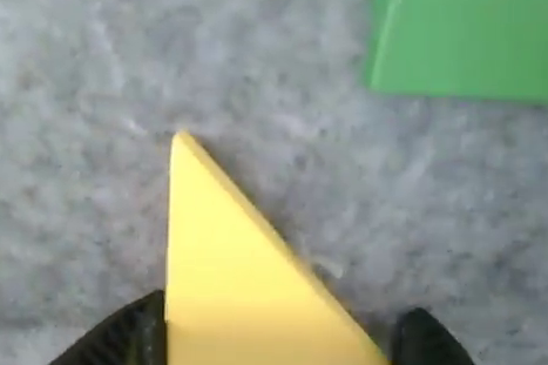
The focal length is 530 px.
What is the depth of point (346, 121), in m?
0.098
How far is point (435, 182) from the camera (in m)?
0.103
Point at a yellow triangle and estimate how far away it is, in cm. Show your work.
Pixel: (272, 364)
Edge pixels: (168, 321), (359, 328)
Apparent span = √((359 − 168)² + (328 − 321)²) = 191 px
Actual span ≈ 3.9 cm
Distance from the camera = focal length × actual span ÷ apparent span = 530 × 3.9 ÷ 191 = 10.8 cm
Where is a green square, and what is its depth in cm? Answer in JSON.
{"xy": [475, 22], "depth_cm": 8.1}
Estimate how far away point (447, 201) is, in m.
0.105
